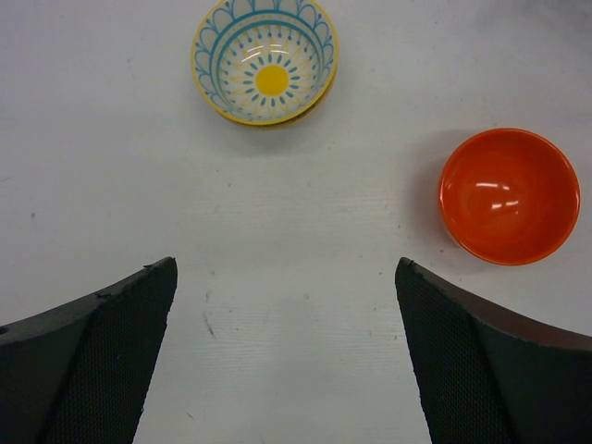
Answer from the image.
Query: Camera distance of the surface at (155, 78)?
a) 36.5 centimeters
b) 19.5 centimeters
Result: a
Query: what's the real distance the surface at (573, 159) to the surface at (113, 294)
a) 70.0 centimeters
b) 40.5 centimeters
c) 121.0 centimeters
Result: b
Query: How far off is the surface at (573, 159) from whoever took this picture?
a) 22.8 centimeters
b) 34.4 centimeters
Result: b
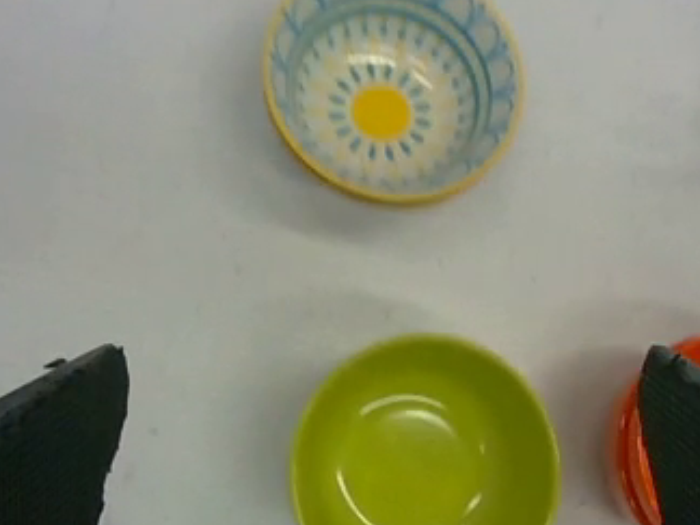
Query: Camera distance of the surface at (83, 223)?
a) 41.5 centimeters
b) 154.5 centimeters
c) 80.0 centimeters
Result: a
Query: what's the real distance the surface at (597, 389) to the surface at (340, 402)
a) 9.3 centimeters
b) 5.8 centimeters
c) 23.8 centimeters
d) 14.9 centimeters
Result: d
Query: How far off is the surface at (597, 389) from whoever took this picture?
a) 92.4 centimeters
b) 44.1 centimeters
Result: b
